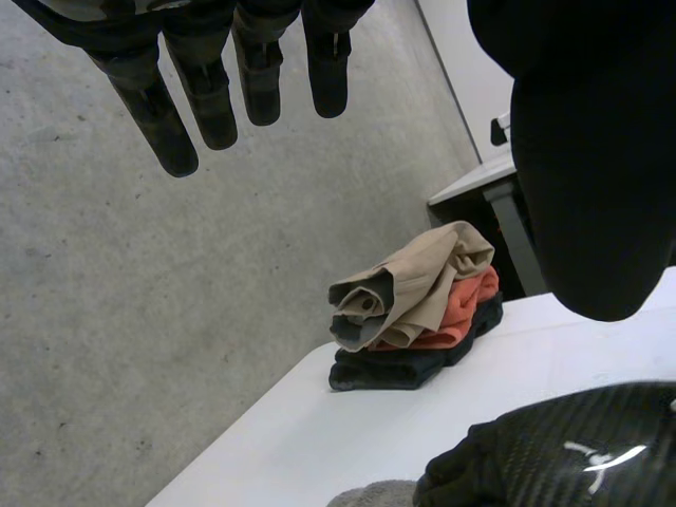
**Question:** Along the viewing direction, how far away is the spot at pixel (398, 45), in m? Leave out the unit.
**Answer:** 2.080

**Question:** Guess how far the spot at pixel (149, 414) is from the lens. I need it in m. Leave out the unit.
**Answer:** 0.647

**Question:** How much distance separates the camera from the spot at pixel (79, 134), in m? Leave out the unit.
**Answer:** 0.683

